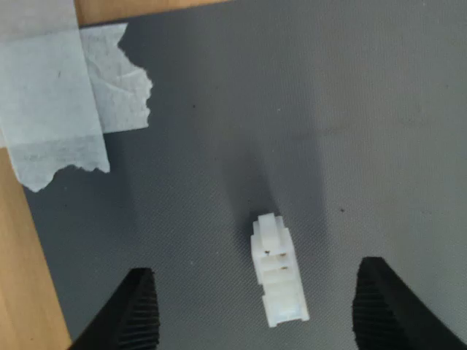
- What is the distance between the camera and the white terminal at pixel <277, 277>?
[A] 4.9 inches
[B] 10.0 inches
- [A] 4.9 inches
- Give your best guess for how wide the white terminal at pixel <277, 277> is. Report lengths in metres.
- 0.012 metres
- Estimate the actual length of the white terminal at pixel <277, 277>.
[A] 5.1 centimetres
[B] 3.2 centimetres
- [B] 3.2 centimetres
